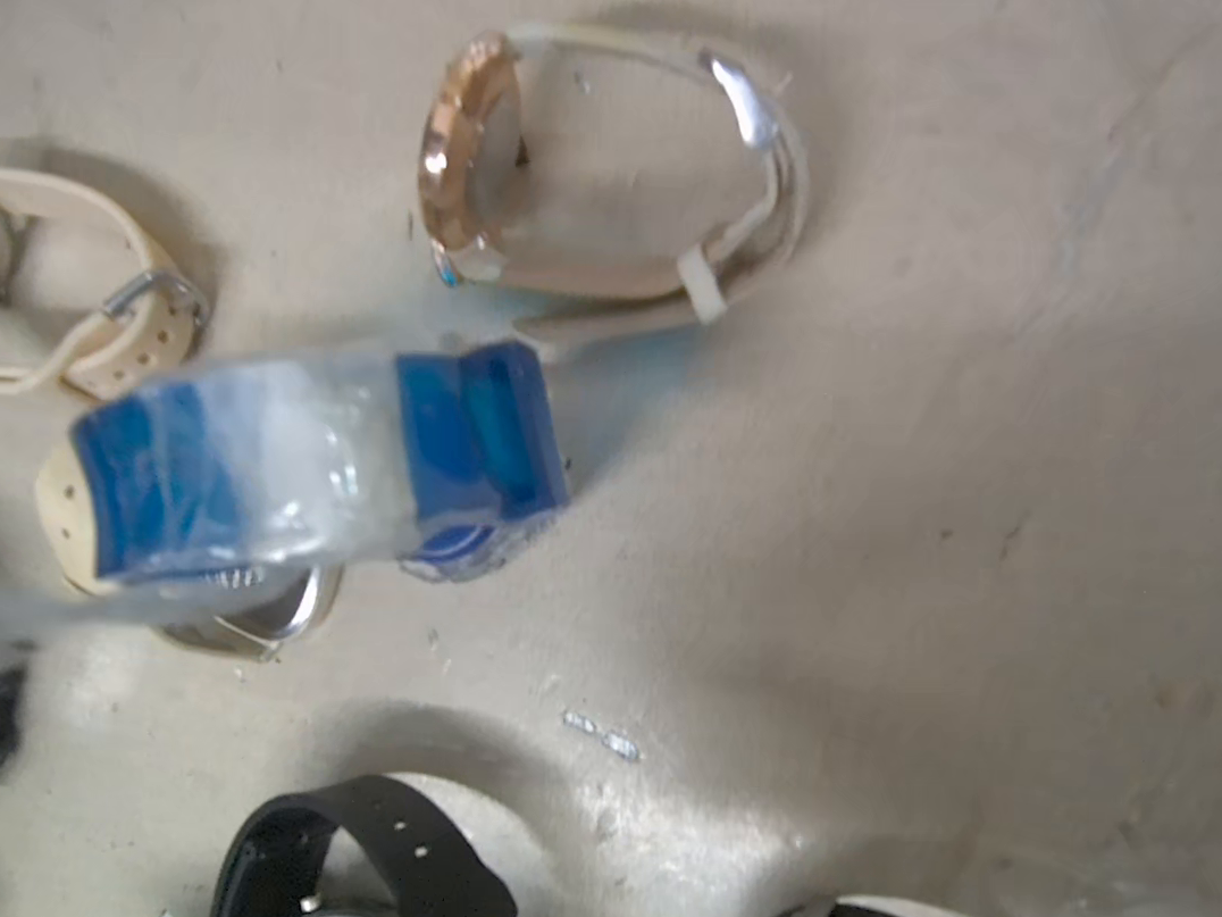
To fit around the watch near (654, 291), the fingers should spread 62 mm.
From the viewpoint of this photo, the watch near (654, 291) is 133 mm away.
